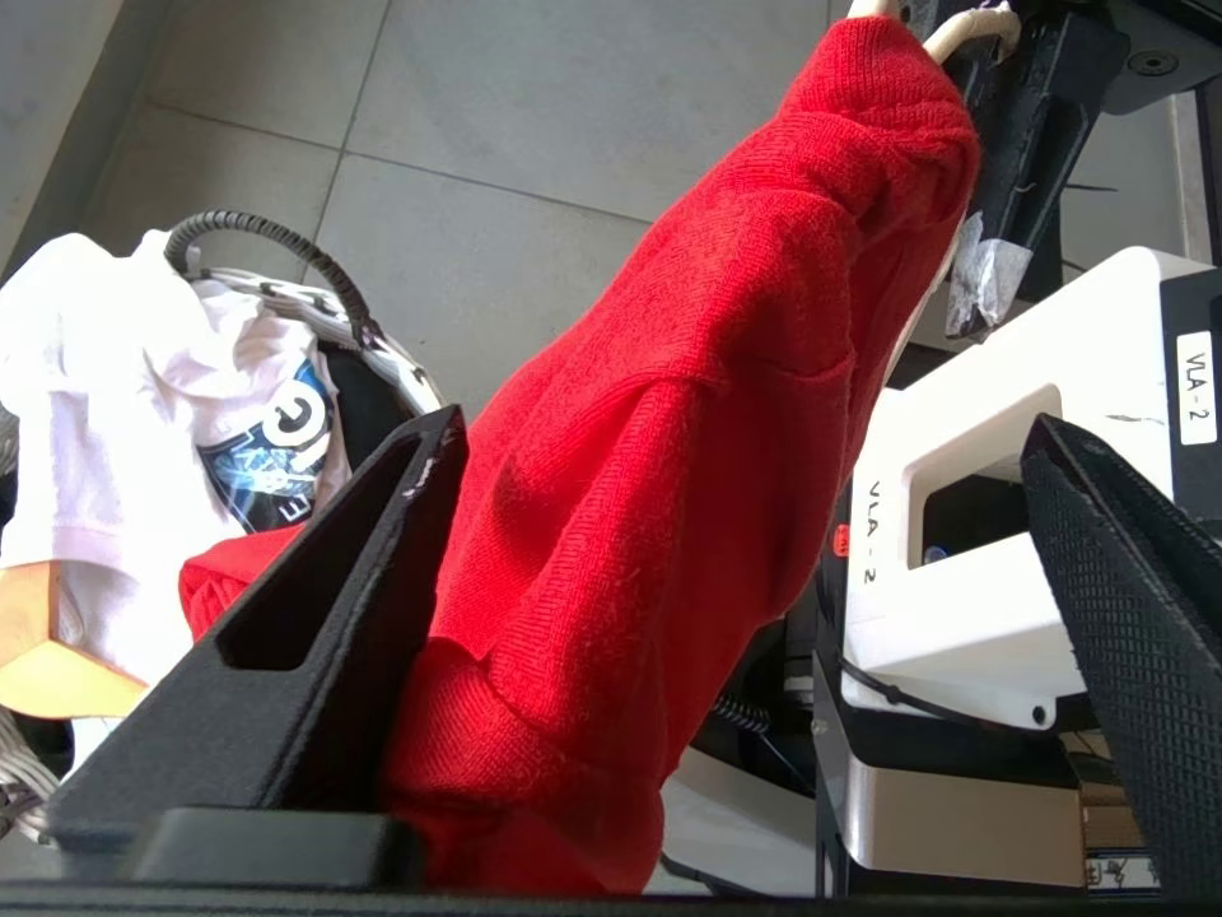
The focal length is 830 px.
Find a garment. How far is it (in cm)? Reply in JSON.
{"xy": [159, 383], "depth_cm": 54.2}
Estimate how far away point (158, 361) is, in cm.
54.1
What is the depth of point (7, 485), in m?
0.561
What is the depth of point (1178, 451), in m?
0.273
